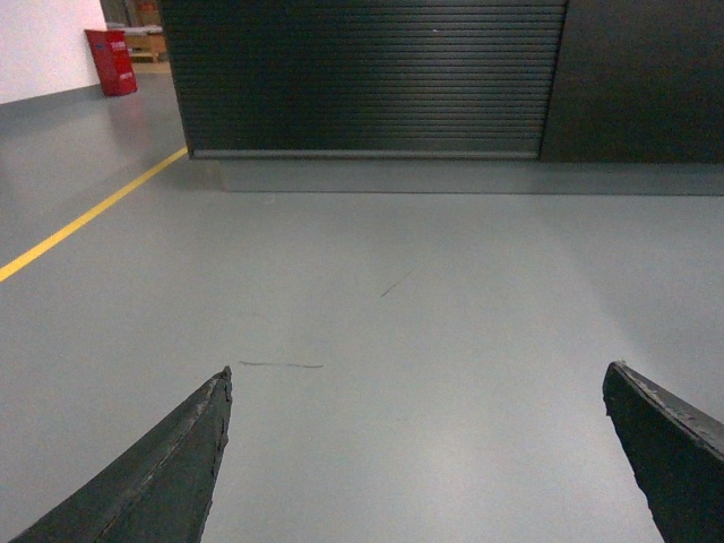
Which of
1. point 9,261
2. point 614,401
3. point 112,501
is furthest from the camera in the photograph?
point 9,261

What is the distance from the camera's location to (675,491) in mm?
77

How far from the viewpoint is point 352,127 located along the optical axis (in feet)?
5.22

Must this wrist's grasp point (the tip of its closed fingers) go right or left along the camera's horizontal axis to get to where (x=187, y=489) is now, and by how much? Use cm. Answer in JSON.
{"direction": "left", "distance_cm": 4.1}

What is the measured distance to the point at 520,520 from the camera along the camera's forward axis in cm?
67.4

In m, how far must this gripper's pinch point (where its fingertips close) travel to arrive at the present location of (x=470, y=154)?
1.63

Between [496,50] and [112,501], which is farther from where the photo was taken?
[496,50]

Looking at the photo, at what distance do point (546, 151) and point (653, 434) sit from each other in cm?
171.1

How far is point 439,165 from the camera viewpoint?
5.621 ft

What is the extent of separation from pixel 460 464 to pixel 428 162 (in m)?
1.21

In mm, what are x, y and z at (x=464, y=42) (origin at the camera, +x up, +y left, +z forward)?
(764, -299, 1450)

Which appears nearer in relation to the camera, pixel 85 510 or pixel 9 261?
pixel 85 510

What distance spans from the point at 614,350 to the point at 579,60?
99.0cm

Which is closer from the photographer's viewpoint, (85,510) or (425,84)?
(85,510)

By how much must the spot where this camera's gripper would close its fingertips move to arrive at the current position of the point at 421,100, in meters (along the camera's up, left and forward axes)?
(0.636, -0.162, 1.439)

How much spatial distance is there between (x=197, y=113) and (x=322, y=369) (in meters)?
1.13

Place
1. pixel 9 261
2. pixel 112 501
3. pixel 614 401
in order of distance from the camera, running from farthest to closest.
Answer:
pixel 9 261, pixel 614 401, pixel 112 501

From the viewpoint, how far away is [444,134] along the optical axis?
5.220ft

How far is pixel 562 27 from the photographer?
1426 mm

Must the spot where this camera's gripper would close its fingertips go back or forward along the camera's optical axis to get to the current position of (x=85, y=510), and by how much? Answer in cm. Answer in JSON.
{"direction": "back", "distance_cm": 3.4}

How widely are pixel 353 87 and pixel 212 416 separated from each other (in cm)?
159.2

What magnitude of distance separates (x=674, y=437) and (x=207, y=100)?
1.75 m

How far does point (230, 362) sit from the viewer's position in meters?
0.98

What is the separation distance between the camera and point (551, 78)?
1.50 metres

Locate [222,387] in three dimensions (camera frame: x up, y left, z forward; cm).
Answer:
(-2.2, 3.0, 9.2)

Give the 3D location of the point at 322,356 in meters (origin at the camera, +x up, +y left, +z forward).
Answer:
(-0.168, 0.105, 0.998)

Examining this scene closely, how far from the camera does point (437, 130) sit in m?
1.59
